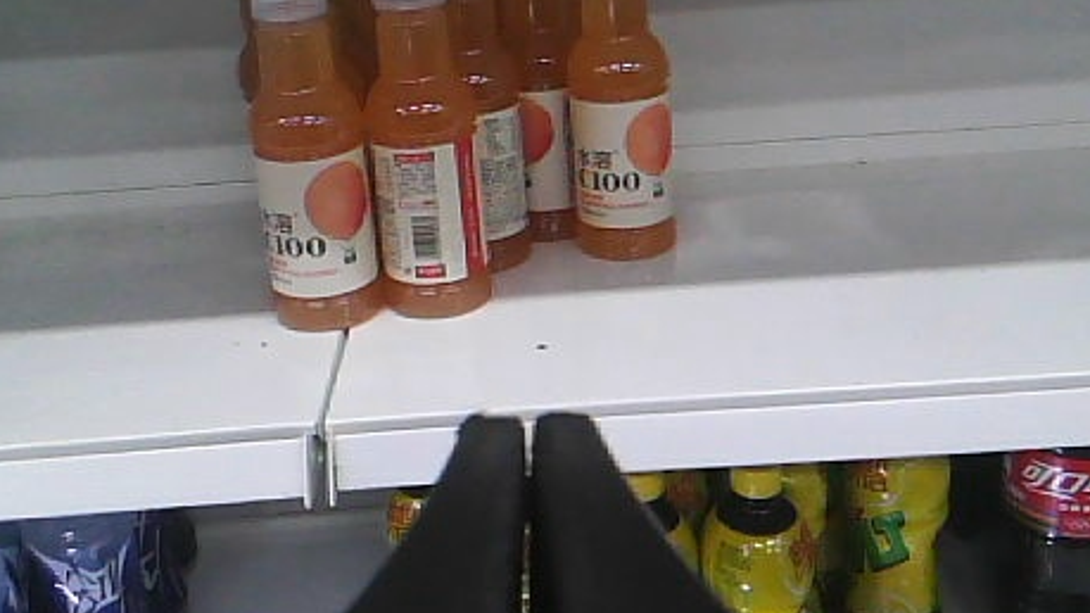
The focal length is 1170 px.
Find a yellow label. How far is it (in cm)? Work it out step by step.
Pixel: (896, 495)
Opposite edges: (851, 560), (934, 560)
Size in the image = 934 - 851 = 83 px
True size ~ 5.3 cm
Depth = focal length * true size / size in the image = 1170 * 5.3 / 83 = 74.7 cm
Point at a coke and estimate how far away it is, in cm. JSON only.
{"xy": [1065, 493], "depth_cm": 75.1}
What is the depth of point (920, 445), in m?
0.578
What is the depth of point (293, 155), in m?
0.640
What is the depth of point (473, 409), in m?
0.585
